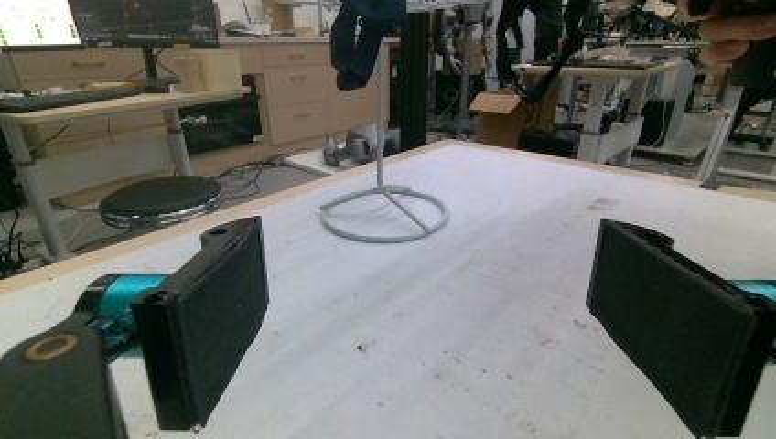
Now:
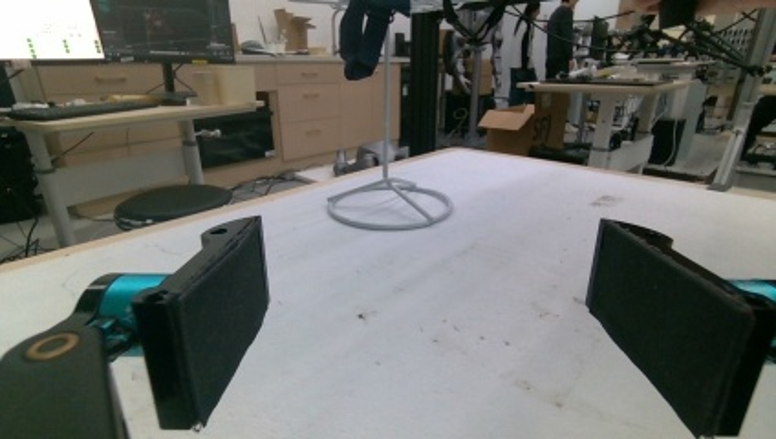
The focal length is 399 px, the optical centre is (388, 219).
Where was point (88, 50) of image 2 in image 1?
[63, 35]
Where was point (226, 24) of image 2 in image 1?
[207, 6]
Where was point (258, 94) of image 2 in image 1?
[244, 78]
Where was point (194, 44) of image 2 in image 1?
[176, 27]
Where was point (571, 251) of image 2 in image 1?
[570, 265]
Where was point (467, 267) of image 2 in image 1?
[466, 287]
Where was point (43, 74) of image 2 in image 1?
[16, 60]
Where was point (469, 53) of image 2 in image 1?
[459, 33]
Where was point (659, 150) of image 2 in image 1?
[648, 132]
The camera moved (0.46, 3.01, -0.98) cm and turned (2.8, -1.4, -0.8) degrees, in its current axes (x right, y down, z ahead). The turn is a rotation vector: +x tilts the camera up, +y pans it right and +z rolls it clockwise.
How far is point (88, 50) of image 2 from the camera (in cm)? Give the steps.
In image 1: (63, 35)
Lens distortion: small
Without the rotation = (63, 35) rotated by (-2.8, 1.4, 0.8) degrees = (88, 57)
Parallax in y = 57 - 50 = 7 px, too small to triangulate
Depth ≈ 141.8 cm
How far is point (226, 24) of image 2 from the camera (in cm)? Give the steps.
In image 1: (207, 6)
Lens distortion: small
Without the rotation = (207, 6) rotated by (-2.8, 1.4, 0.8) degrees = (226, 30)
Parallax in y = 30 - 24 = 6 px, too small to triangulate
Depth ≈ 182.6 cm
